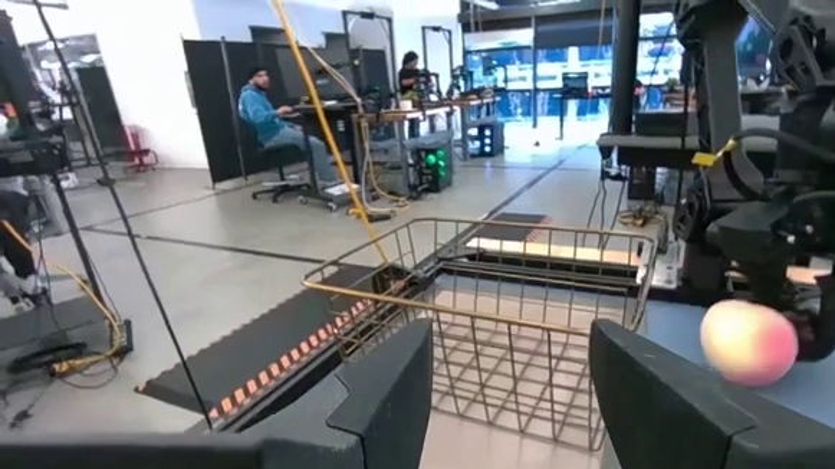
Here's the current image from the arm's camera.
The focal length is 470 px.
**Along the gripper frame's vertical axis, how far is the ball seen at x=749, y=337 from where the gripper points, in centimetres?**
down by 14 centimetres

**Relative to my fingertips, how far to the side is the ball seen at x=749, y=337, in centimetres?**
right by 24 centimetres

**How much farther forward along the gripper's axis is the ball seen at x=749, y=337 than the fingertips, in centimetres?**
roughly 26 centimetres

